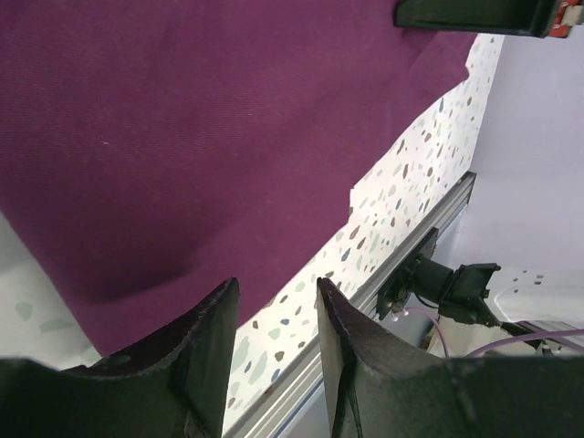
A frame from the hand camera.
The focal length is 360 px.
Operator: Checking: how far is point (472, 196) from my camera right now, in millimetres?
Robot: Close to 774 millimetres.
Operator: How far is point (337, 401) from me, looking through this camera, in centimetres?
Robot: Depth: 8.5 centimetres.
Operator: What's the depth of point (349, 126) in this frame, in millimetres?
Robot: Depth: 236 millimetres.
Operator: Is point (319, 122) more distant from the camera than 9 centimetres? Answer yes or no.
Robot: yes
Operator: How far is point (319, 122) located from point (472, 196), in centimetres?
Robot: Estimated: 67.5 centimetres.
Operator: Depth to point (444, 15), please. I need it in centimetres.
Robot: Roughly 22.0 centimetres from the viewpoint.
